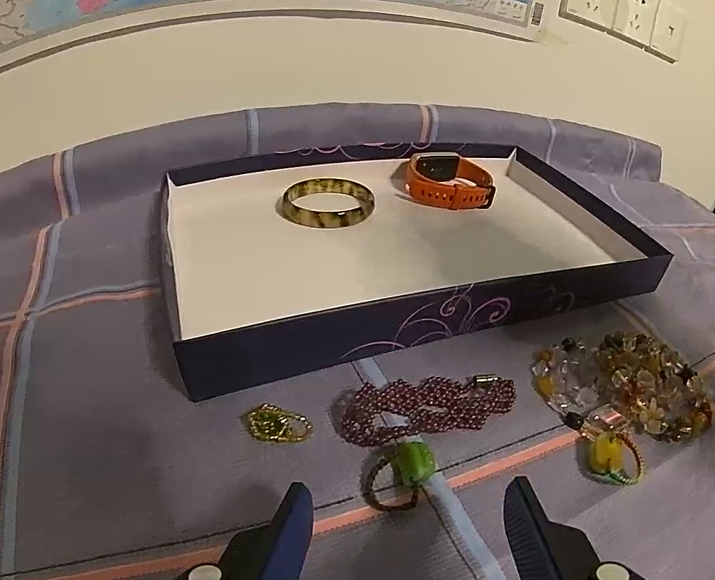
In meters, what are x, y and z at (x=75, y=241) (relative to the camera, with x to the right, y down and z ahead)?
(-0.194, -0.043, 0.263)

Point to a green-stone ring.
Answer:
(401, 475)

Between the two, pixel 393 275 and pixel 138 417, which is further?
pixel 393 275

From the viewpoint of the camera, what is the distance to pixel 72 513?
0.120 metres

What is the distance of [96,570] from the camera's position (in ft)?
0.346

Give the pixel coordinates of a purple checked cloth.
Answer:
[6,388]

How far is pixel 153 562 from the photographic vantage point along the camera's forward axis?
0.366 ft

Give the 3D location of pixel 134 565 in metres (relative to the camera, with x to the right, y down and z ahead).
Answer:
(-0.075, 0.083, 0.110)

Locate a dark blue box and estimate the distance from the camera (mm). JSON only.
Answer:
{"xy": [405, 333], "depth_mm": 192}

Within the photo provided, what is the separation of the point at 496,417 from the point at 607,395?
0.059m

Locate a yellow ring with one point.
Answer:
[612, 458]

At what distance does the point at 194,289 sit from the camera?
0.226m

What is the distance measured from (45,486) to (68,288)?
0.435ft

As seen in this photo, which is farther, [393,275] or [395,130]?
[395,130]

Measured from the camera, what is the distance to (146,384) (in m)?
0.172

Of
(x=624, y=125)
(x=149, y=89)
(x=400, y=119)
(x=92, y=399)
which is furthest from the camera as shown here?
(x=624, y=125)

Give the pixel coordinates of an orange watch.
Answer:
(450, 179)

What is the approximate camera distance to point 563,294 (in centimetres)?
22.0

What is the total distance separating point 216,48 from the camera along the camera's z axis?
333 millimetres

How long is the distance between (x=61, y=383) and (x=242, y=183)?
190mm

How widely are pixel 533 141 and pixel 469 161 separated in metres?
0.178

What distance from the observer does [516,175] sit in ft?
1.262

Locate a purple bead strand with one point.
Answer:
[427, 407]
